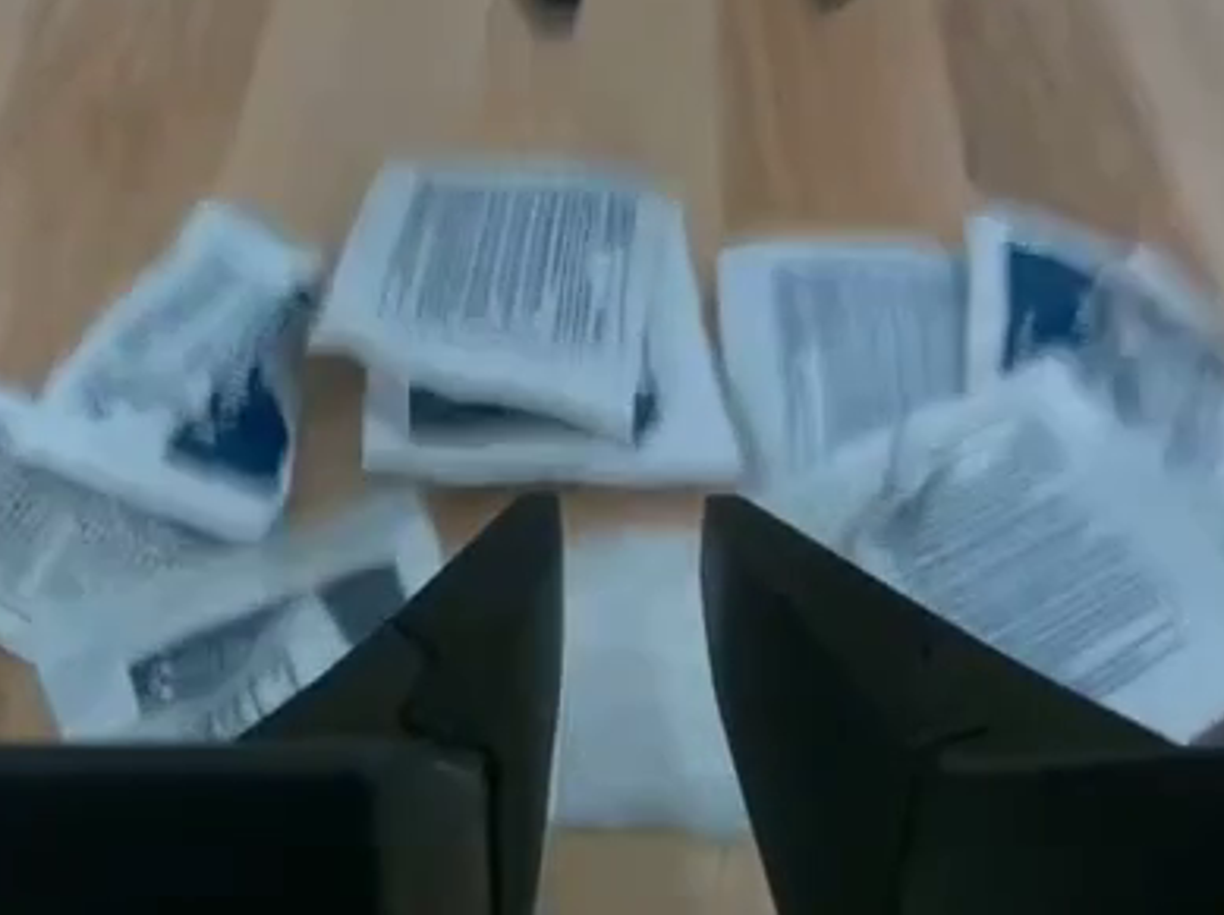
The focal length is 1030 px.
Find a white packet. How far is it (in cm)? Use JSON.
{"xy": [838, 309], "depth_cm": 15.6}
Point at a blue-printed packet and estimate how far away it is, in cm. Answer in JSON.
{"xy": [168, 407], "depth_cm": 14.6}
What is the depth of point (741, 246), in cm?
16.7
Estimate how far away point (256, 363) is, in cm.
15.0
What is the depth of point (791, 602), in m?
0.078
